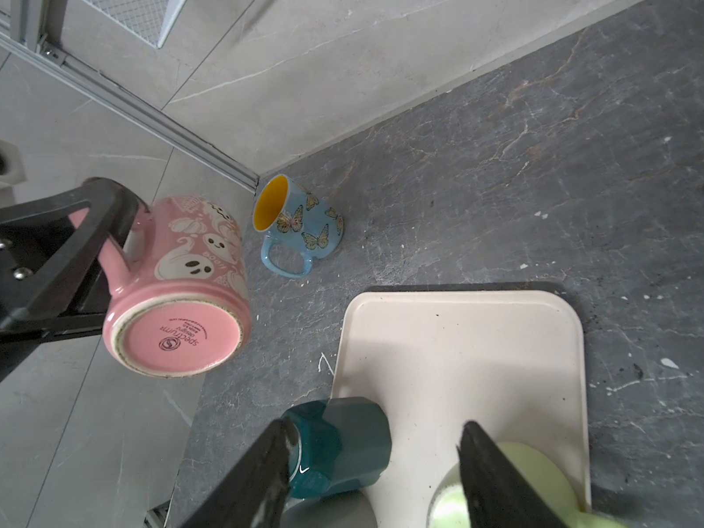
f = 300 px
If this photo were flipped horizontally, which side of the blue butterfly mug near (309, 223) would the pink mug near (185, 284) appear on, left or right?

right

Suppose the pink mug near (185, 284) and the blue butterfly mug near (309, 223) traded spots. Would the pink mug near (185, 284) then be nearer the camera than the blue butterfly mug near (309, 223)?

no

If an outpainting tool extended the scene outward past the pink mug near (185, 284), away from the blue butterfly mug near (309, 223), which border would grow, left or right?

left

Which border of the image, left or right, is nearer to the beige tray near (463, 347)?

right

